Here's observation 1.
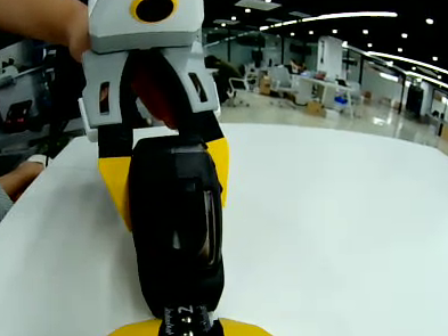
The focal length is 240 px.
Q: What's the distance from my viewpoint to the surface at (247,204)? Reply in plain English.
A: That's 0.236 m.
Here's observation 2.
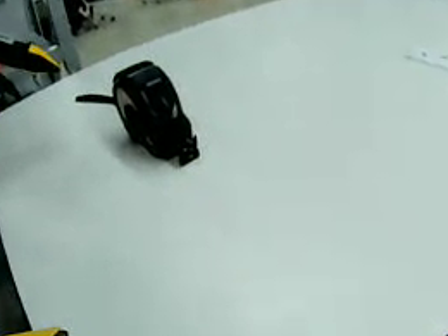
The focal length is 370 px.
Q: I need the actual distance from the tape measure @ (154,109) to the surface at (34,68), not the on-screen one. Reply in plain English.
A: Around 0.177 m, point to point.
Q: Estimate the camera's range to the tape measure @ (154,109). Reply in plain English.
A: Roughly 0.333 m from the viewpoint.
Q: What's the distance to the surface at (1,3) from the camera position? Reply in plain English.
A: That's 1.022 m.
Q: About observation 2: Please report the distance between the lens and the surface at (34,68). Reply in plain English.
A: Looks like 0.380 m.
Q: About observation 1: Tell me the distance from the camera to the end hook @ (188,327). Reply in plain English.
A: I'd estimate 0.104 m.
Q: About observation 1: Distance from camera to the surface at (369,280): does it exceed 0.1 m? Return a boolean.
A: True
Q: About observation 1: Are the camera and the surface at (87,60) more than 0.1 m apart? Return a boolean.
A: True
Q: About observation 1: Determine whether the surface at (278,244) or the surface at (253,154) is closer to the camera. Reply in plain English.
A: The surface at (278,244), it seems.
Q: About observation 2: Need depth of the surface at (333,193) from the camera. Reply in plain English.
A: 0.281 m, roughly.
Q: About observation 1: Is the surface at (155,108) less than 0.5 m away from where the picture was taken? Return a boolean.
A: True
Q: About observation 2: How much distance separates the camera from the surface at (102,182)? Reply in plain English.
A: Somewhere near 0.342 m.
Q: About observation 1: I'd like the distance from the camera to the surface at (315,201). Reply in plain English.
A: The depth is 0.250 m.
